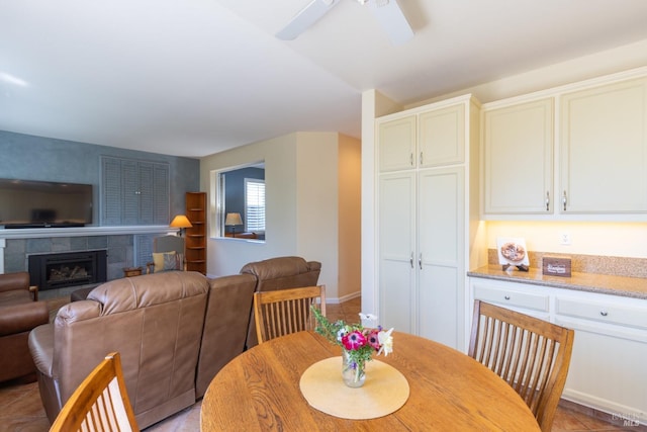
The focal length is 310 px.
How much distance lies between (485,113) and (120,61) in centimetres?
311

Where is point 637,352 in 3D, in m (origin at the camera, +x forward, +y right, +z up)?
(1.85, 1.90, -0.82)

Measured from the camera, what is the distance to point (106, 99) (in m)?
3.38

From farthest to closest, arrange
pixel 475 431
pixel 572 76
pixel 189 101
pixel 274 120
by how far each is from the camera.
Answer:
pixel 274 120 → pixel 189 101 → pixel 572 76 → pixel 475 431

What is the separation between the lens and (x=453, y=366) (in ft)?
4.04

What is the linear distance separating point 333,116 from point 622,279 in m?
3.20

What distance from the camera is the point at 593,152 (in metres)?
2.19

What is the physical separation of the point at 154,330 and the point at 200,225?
531 centimetres

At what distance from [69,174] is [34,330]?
427cm

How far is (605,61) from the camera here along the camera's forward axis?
2355mm

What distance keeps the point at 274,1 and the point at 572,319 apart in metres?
2.78

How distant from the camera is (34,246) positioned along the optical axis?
480cm

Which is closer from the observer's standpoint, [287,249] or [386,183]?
[386,183]

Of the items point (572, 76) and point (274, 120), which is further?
point (274, 120)

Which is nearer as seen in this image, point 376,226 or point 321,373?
point 321,373

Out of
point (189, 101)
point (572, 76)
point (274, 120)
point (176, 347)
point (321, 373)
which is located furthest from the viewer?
point (274, 120)

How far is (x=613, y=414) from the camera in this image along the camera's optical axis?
6.40 feet

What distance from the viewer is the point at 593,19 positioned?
197cm

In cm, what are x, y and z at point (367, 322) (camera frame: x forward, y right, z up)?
(304, 44, -105)

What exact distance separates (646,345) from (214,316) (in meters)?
2.66

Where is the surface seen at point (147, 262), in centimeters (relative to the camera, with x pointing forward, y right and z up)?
(600, -346, -91)

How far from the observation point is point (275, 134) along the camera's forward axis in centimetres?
484

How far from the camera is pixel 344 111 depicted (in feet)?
12.3
